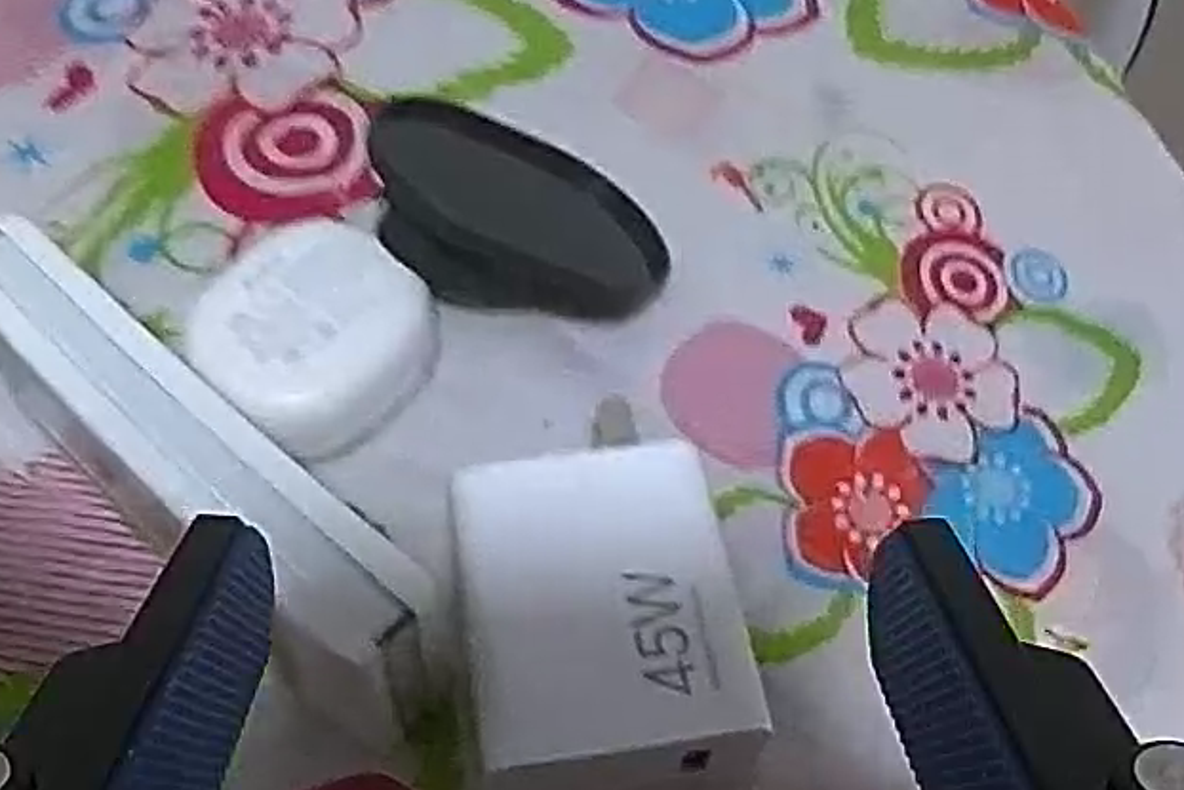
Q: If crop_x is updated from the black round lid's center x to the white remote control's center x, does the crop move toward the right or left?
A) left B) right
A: A)
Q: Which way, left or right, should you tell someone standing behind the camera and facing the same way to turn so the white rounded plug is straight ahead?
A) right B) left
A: B)
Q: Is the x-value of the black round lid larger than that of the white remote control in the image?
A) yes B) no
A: A)
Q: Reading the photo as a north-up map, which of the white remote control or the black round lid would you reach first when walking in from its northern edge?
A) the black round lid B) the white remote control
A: A)
